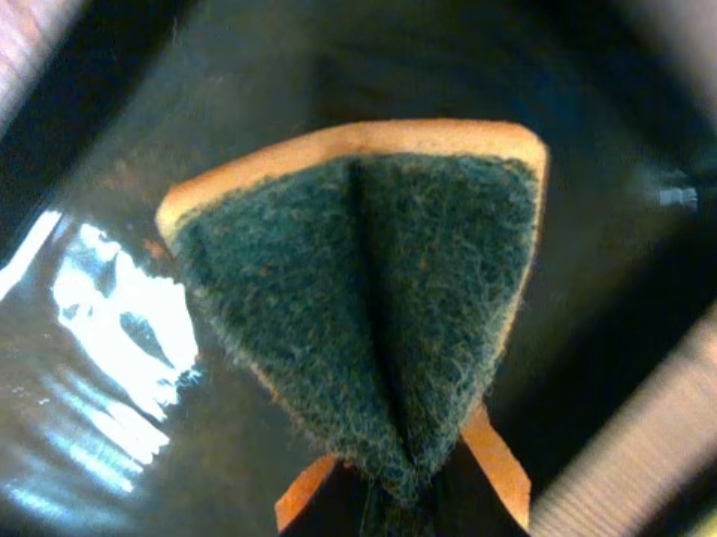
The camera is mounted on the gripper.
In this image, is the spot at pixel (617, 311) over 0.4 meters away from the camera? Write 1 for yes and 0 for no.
0
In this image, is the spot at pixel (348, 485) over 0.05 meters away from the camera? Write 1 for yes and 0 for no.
1
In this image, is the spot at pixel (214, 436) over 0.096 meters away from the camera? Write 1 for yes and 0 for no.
1
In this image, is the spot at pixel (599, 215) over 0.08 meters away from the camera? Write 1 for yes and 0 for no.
1
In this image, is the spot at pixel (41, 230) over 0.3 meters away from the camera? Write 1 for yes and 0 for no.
0
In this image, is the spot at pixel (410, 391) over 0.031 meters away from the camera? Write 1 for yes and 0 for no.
1
